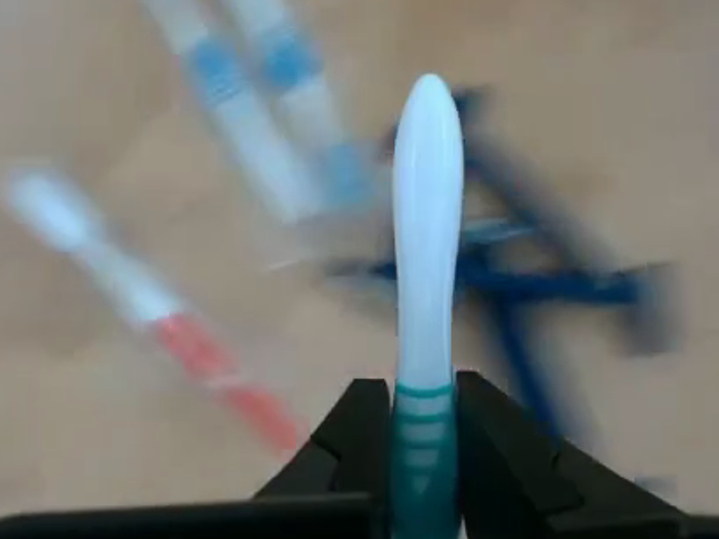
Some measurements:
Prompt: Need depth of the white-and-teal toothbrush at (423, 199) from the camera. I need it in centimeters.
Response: 9.3

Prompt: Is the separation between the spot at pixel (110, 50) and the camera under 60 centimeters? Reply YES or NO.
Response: YES

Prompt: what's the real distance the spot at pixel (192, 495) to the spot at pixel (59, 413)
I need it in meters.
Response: 0.053

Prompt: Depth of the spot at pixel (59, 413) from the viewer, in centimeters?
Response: 19.2

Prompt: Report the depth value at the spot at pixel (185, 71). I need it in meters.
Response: 0.249

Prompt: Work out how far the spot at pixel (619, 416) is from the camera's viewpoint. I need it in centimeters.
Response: 22.1

